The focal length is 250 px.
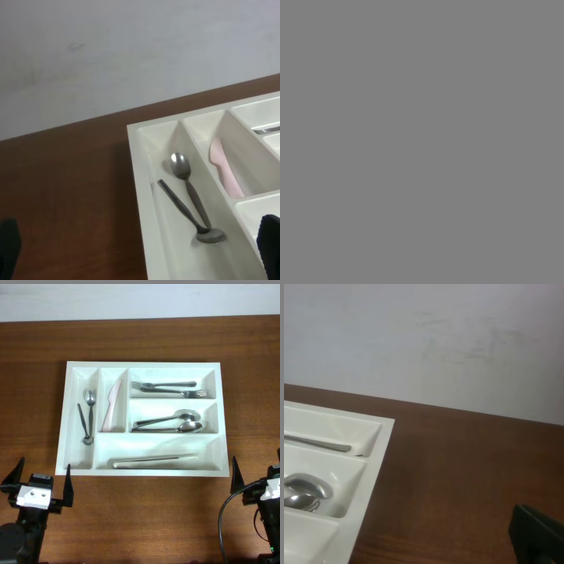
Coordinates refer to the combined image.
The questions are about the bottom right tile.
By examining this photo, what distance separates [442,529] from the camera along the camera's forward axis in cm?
30.9

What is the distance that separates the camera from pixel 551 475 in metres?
0.459

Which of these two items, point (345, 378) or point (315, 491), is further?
point (345, 378)

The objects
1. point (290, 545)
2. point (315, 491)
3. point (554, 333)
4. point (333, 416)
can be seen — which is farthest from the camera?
point (554, 333)

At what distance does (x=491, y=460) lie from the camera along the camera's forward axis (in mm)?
465

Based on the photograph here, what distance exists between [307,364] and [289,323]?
0.101 meters

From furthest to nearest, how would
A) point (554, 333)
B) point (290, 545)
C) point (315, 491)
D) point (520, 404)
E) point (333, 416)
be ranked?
point (520, 404) > point (554, 333) > point (333, 416) > point (315, 491) > point (290, 545)

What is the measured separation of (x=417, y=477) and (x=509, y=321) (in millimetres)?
386

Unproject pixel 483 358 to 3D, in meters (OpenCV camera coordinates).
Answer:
(0.130, -0.148, 0.589)

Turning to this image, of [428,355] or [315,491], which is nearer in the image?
[315,491]

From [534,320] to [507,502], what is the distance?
38.3 centimetres

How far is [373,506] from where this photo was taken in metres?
0.316

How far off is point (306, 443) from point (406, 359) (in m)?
0.304

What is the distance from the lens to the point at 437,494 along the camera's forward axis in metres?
0.360

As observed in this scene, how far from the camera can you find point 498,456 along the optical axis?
0.483 metres

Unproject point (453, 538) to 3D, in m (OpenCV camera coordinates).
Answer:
(0.034, 0.133, 0.301)

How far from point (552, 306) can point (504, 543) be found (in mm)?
466

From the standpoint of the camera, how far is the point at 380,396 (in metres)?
0.630

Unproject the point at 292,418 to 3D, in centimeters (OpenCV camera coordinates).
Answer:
(-22.8, -1.0, 40.9)

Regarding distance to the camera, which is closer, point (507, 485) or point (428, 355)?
point (507, 485)

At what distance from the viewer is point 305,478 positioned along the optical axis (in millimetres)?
318

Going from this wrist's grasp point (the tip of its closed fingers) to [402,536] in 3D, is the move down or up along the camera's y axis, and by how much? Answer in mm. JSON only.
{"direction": "down", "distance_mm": 94}

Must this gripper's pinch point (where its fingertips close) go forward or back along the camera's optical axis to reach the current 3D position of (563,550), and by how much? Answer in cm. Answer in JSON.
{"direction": "back", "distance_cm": 2.1}

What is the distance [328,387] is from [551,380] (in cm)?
52.7

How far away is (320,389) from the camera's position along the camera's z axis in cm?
61.3

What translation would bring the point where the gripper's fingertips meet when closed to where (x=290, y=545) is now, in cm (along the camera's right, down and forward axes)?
(-12.0, 8.9, 14.4)

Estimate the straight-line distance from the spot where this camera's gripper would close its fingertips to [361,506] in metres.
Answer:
0.179
